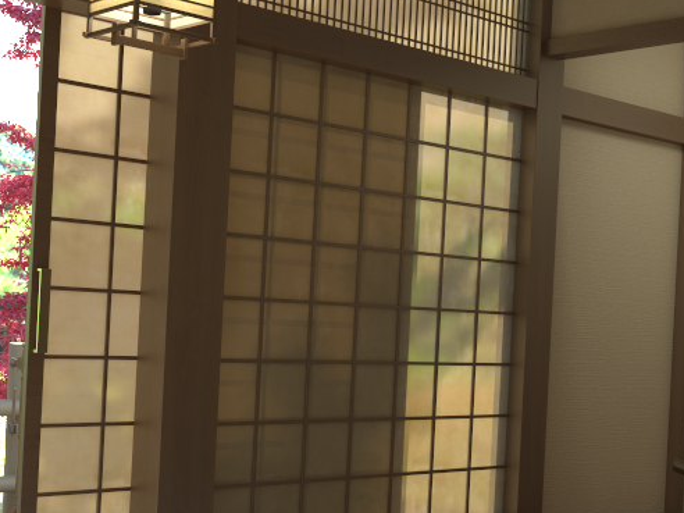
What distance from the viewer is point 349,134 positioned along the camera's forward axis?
5.31 meters

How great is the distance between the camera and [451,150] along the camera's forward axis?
5723mm

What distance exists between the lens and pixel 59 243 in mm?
4538

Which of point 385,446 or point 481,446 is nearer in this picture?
point 385,446

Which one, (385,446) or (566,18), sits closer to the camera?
(385,446)

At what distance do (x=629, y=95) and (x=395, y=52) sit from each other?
1.79 metres

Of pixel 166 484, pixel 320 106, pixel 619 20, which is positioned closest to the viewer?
pixel 166 484

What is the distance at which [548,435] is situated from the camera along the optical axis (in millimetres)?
6159

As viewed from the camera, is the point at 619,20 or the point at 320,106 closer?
the point at 320,106

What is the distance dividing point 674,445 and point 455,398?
1757 mm

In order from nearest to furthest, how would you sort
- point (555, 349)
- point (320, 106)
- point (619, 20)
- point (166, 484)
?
point (166, 484) < point (320, 106) < point (619, 20) < point (555, 349)

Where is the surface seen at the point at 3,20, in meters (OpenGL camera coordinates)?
(-2.88, 2.01, -10.79)

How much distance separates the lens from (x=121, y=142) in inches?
185

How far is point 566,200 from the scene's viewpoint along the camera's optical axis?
6245 millimetres

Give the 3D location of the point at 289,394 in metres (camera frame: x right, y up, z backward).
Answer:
(-0.21, -0.57, -5.09)

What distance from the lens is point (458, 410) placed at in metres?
5.75

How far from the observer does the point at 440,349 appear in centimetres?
567

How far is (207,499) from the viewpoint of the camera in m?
4.71

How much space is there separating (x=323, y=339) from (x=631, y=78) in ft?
8.25

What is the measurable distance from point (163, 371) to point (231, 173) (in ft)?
2.79

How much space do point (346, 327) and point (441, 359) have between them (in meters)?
0.61

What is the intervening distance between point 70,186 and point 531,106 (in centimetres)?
241

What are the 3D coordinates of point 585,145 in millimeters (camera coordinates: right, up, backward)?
(1261, 573, -6351)
